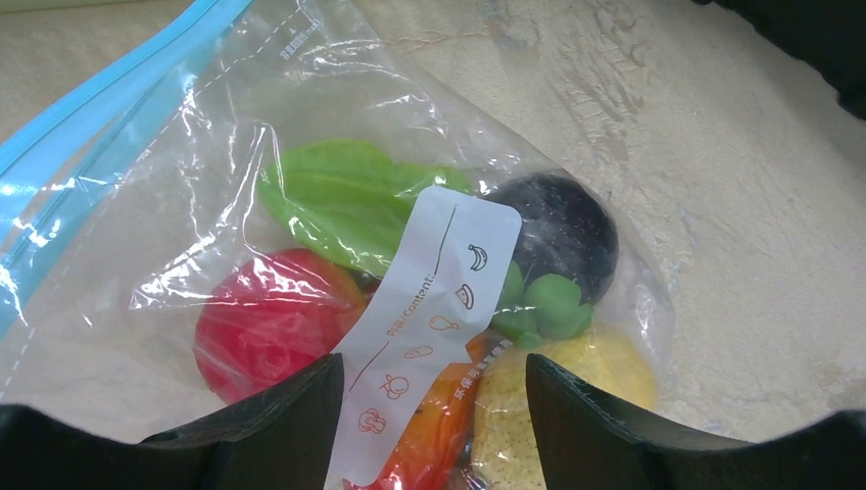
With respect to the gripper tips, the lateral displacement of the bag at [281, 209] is 63 mm left.
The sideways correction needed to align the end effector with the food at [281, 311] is 58 mm left.
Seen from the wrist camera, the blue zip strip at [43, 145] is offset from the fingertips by 102 mm left.
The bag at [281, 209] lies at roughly 183 mm from the camera.
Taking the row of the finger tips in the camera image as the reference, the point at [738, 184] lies above it.
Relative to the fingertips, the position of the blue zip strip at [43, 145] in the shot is higher.
